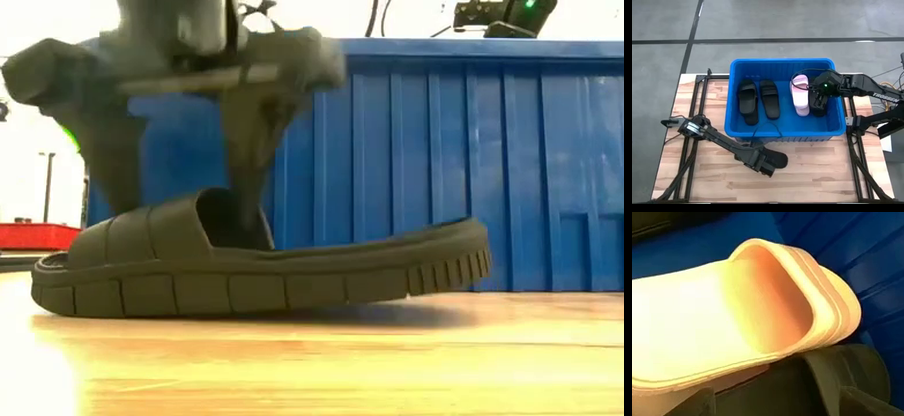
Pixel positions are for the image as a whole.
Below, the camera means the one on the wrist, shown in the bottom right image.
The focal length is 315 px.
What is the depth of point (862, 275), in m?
0.314
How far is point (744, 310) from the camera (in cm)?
24.5
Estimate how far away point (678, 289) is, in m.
0.220
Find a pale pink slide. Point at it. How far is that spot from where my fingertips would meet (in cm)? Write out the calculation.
Where the fingertips would meet: pixel (787, 401), depth ~ 10.9 cm
Pale pink slide: pixel (718, 319), depth ~ 22.8 cm
Ahead = object depth - fingertip depth = 22.8 - 10.9 = 11.9 cm
Right of the fingertips ~ -3.8 cm
Down from the fingertips ~ -3.9 cm
Straight-line distance = sqrt(ahead**2 + right**2 + down**2) = sqrt(11.9**2 + (-3.8)**2 + (-3.9)**2) = 13.1 cm
